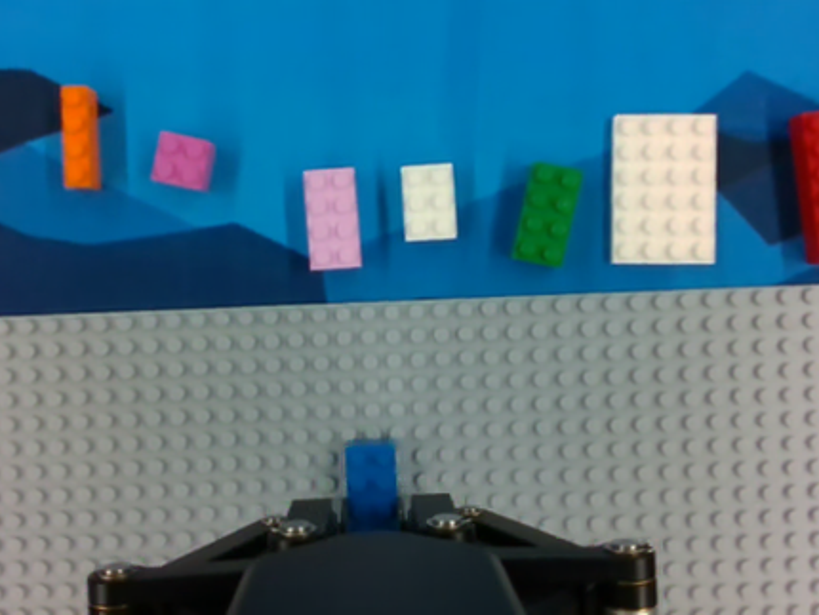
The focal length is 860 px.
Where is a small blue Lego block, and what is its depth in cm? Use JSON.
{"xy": [370, 473], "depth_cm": 26.1}
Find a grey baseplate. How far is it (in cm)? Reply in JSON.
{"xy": [736, 423], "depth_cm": 28.4}
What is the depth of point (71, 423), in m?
0.288
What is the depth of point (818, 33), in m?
0.282
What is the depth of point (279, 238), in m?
0.286
